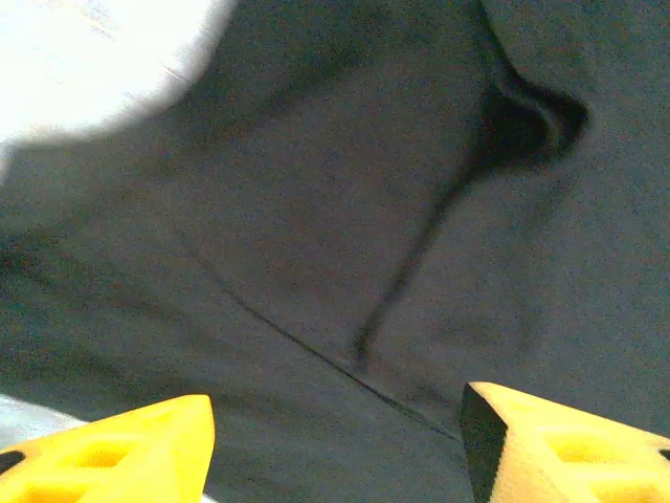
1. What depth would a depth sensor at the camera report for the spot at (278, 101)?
About 15.5cm
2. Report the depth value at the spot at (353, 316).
About 18.8cm
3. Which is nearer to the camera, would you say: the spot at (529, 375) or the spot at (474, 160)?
The spot at (474, 160)
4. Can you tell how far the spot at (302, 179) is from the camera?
About 16.6cm
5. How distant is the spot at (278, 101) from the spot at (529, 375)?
About 18.1cm
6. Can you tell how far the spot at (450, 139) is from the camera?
About 16.8cm
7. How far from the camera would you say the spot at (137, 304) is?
About 17.4cm
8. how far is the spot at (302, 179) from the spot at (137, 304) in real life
About 8.7cm
